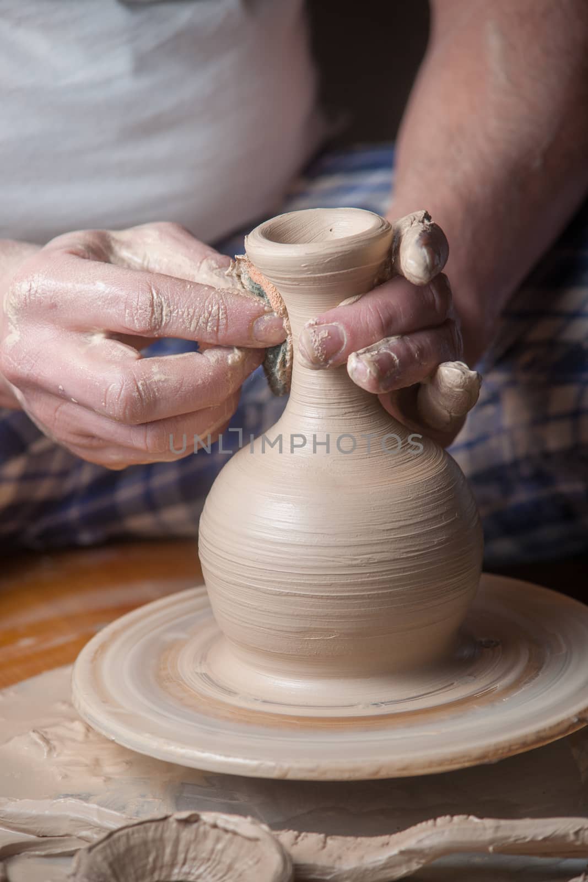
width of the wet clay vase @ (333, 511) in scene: 10.7 cm
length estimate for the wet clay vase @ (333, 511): 19.5 cm
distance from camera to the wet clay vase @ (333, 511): 54.7 cm
